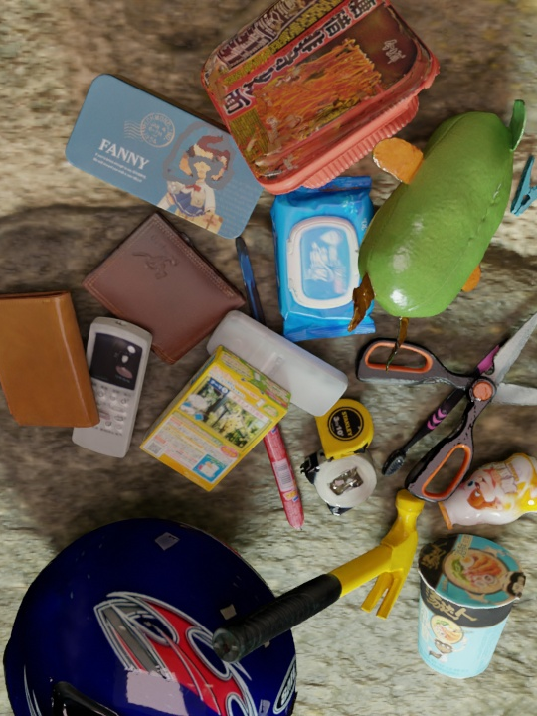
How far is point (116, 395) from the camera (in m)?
0.871
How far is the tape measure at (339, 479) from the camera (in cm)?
93.2
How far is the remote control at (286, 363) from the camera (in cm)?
87.2
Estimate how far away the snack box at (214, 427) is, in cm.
88.9
